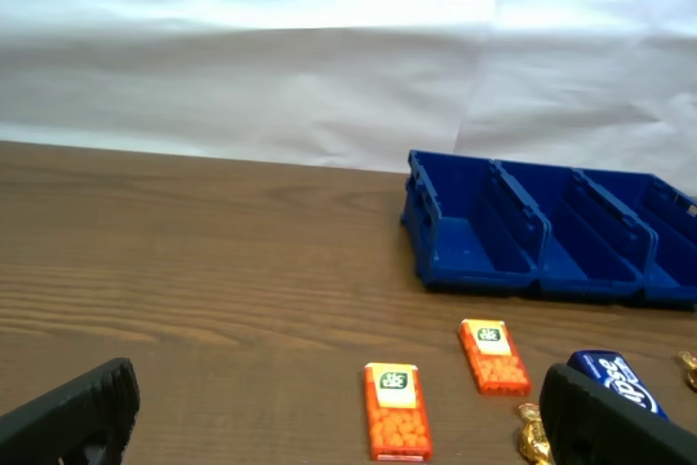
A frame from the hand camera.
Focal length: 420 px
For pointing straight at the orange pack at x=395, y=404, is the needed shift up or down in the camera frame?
down
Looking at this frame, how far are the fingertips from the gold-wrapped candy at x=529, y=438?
about 233 mm
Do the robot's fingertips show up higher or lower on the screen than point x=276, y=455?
higher
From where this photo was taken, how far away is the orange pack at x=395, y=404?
about 274 mm
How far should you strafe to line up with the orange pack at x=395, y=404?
34 mm right
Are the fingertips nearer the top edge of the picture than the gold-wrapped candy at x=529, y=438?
yes
